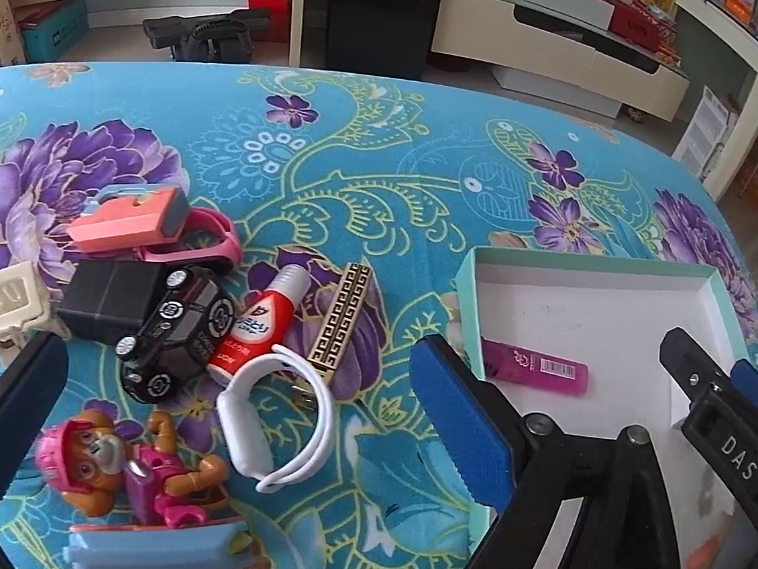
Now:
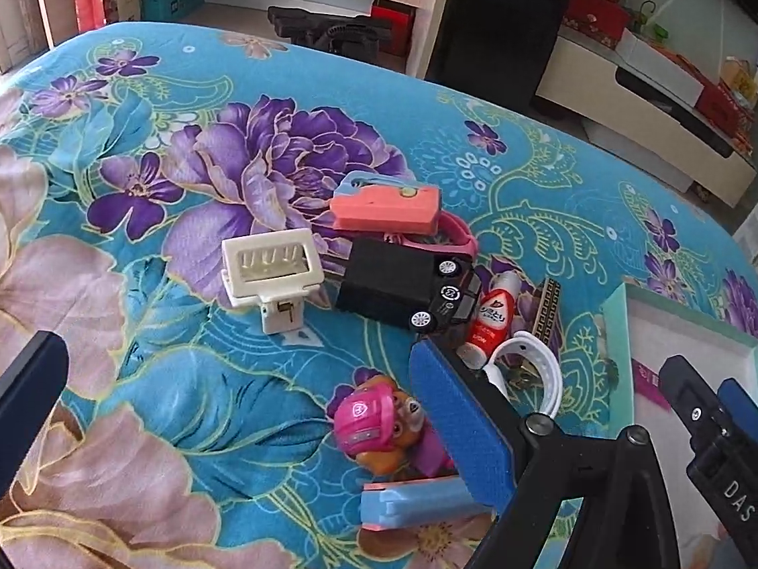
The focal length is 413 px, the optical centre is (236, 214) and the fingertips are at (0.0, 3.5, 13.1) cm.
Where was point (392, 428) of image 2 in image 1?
[71, 470]
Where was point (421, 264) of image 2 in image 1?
[142, 280]
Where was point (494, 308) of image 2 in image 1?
[254, 316]
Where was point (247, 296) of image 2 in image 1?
out of view
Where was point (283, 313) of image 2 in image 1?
[10, 349]
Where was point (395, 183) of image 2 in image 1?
[137, 191]
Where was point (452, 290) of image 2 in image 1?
[173, 306]
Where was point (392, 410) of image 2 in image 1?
[64, 450]
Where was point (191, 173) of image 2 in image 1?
out of view
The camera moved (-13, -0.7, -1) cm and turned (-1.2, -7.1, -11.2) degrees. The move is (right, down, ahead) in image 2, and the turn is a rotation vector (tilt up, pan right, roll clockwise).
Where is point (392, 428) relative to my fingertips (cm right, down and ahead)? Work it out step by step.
Match in image 1: (71, 470)
Lens distortion: too large to triangulate
Depth ≈ 14.5 cm
Right of the camera ≈ 6.4 cm
Down from the camera ≈ 8.9 cm
From the fingertips = (right, down, depth) - fingertips = (6.4, 8.9, 14.5) - (0.0, 3.5, 13.1) = (6.4, 5.4, 1.4) cm
Would closing now pinch that exact spot? no
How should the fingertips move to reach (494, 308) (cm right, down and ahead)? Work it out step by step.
Match in image 1: (254, 316)
Lens distortion: too large to triangulate
Depth ≈ 20.7 cm
Right of the camera ≈ 15.4 cm
Down from the camera ≈ 5.6 cm
From the fingertips = (right, down, depth) - fingertips = (15.4, 5.6, 20.7) - (0.0, 3.5, 13.1) = (15.4, 2.1, 7.6) cm
Would closing now pinch that exact spot? no
